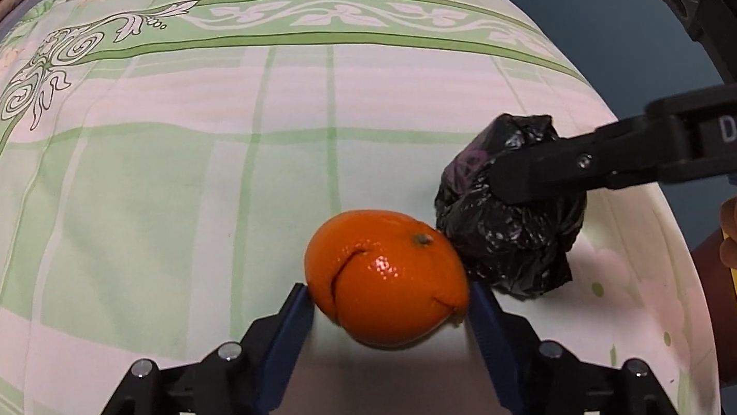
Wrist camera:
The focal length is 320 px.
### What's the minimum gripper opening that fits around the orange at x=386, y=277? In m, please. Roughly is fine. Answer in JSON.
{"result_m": 0.05}

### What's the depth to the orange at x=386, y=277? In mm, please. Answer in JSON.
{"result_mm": 98}

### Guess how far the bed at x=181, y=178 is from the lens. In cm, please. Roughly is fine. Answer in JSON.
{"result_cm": 13}

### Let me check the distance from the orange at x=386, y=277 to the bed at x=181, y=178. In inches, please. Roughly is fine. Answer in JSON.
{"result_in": 5}

